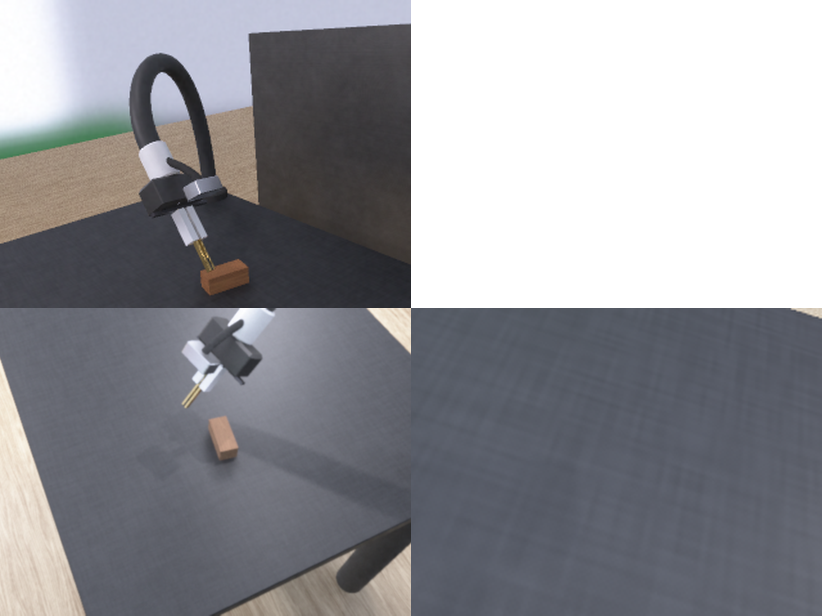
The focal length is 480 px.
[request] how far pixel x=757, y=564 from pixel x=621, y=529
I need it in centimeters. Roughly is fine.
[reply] 6
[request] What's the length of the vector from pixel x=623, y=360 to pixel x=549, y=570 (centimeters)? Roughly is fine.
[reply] 13
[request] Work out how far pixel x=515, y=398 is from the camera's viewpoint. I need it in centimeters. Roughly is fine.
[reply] 24
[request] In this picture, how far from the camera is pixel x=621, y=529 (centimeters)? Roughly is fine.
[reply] 21
